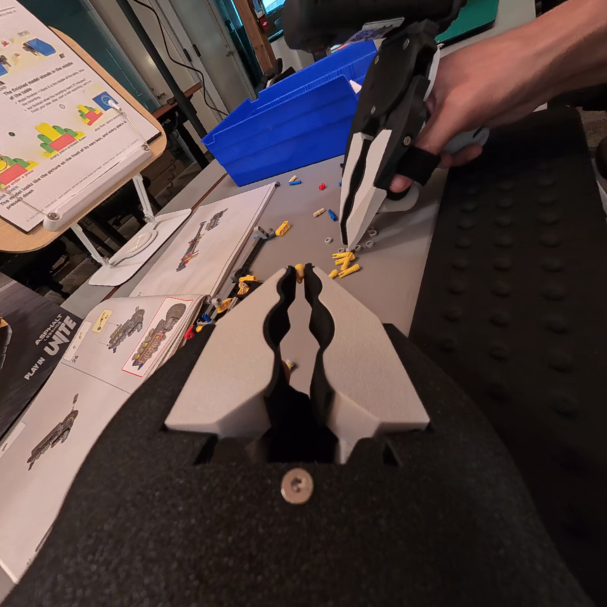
**If you measured straight from the small yellow pin near (299,271) to the open instruction booklet near (204,244) with a ruler, what would you get (inches)?**
approximately 13 in

**Say the depth of the open instruction booklet near (204,244). In inches, please.**
approximately 17 in

**am i right that the small yellow pin near (299,271) is further from camera than the blue bin near (287,128)
Write 1 for yes and 0 for no.**
0

**Tell me the distance between the camera and point (86,197). In inches, please.**
approximately 16 in

